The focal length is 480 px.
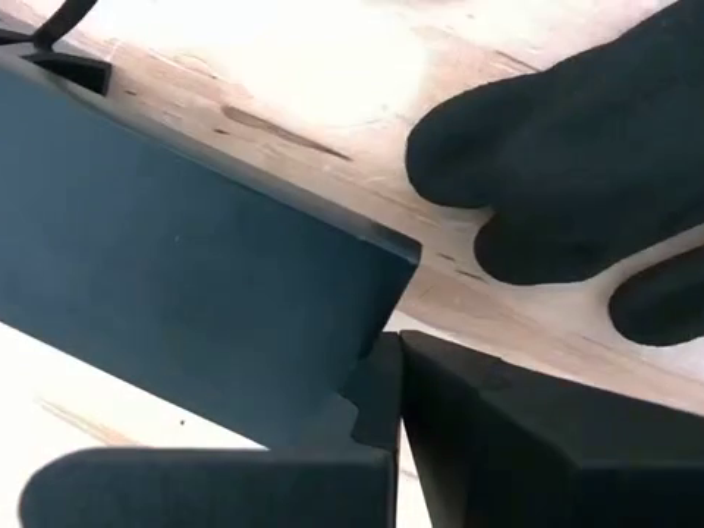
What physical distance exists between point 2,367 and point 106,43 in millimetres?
122

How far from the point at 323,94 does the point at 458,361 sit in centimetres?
7.5

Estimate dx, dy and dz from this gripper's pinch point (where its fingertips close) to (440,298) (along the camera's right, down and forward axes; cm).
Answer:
(1.4, -1.0, 1.9)

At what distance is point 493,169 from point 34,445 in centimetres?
19.2

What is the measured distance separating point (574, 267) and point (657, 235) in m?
0.02

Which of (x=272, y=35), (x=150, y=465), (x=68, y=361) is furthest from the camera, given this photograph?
(x=68, y=361)

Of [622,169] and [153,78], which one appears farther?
[153,78]

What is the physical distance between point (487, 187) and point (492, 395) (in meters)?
0.05

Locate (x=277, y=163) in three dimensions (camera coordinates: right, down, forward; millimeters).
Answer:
(-20, -27, 126)

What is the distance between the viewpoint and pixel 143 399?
16.0cm

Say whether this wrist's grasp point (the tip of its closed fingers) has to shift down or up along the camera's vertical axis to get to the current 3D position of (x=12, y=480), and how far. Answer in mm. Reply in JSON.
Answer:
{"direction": "down", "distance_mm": 67}

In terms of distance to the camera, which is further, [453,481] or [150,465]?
[453,481]

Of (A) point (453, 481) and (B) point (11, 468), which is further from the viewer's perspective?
(B) point (11, 468)

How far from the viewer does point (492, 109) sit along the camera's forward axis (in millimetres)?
100

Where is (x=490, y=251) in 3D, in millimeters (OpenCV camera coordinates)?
(33, -3, 113)

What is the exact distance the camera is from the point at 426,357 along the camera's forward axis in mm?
85

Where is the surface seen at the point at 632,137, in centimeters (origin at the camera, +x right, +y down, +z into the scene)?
(5.1, -2.3, 8.5)

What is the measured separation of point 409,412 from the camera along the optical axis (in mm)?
91

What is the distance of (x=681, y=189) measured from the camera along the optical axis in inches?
3.38

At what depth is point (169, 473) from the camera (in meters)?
0.04

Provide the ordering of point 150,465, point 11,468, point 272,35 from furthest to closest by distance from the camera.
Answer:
point 11,468
point 272,35
point 150,465

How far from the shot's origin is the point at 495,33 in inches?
4.24

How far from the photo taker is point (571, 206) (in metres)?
0.09

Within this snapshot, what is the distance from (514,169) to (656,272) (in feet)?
0.15

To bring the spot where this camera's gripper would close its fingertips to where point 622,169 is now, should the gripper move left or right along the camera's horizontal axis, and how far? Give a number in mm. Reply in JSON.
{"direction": "right", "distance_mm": 39}

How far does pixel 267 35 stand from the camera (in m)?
0.12

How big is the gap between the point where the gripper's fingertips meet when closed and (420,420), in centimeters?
2.6
